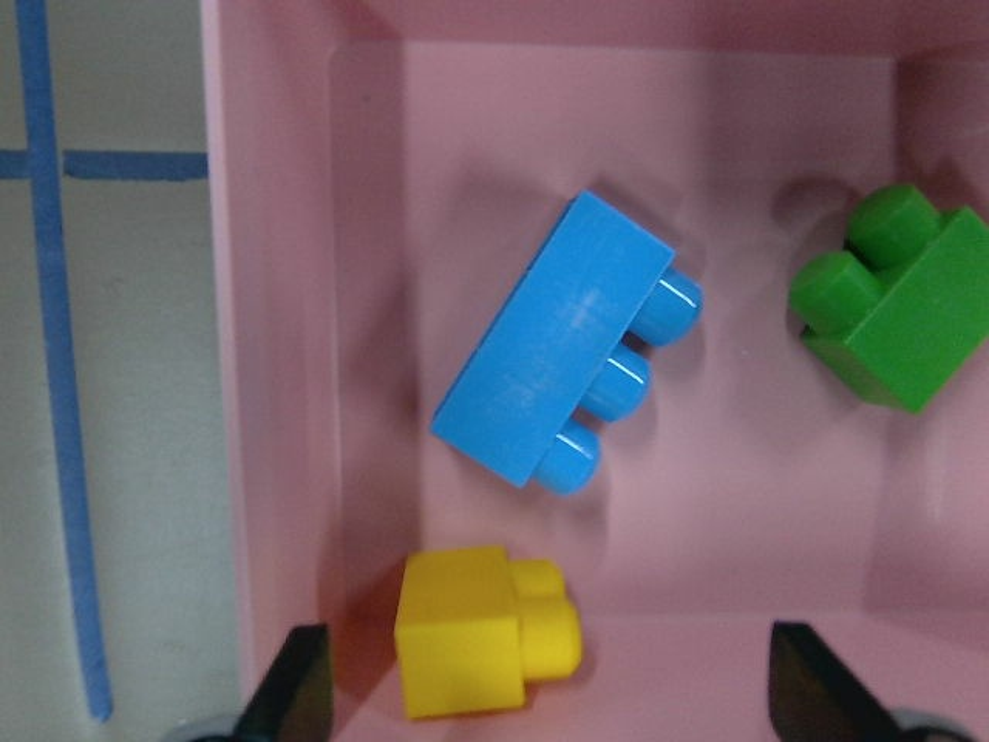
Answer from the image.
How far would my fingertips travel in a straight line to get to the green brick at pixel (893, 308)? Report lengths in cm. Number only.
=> 17.8
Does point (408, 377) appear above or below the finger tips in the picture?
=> above
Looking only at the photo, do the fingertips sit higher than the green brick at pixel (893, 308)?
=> no
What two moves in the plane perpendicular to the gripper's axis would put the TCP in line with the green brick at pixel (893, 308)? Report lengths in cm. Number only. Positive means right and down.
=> (12.8, -7.0)
